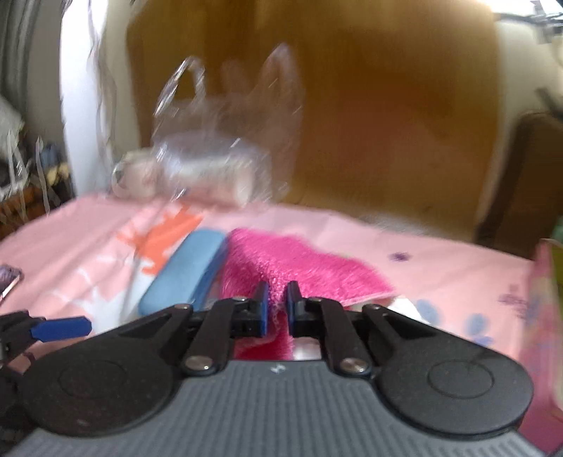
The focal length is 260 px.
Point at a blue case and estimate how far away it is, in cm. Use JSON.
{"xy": [186, 278], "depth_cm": 21.9}
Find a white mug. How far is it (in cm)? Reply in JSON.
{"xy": [137, 168], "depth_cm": 44.7}
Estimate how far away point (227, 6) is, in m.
0.371
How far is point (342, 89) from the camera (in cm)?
38.5
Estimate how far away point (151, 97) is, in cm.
51.8
